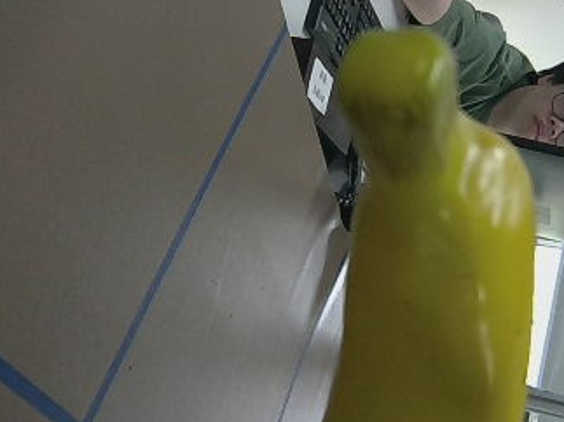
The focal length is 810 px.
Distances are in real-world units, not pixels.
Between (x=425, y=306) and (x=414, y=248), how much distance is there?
1.2cm

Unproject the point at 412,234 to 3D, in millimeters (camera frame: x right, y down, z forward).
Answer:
(18, 3, 114)

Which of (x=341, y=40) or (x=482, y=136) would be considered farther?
(x=341, y=40)

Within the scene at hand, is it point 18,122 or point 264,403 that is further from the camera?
point 264,403

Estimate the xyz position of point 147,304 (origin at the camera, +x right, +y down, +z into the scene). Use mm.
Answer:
(-100, 69, 617)

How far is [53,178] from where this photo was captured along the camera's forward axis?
0.482 m

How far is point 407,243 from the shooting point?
0.376 ft

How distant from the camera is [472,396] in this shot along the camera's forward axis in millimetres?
128

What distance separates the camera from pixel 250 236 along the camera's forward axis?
776mm

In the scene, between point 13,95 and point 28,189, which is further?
point 28,189

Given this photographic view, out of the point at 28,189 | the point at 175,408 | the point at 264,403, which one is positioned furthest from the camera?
the point at 264,403

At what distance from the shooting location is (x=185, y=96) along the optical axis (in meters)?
0.605

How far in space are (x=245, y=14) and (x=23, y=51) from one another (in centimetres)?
26.9

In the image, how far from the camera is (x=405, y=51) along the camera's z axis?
0.098 metres

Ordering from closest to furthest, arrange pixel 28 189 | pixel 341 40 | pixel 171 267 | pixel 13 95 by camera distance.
1. pixel 13 95
2. pixel 28 189
3. pixel 171 267
4. pixel 341 40

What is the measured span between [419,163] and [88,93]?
0.418m

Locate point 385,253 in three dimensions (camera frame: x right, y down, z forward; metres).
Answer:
(0.015, 0.006, 0.119)

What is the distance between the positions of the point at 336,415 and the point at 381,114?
0.058 meters

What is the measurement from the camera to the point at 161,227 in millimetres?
613

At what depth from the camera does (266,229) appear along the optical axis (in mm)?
810

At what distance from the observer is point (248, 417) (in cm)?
86.8

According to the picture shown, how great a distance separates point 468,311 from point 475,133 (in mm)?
27

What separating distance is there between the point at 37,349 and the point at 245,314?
31.8cm
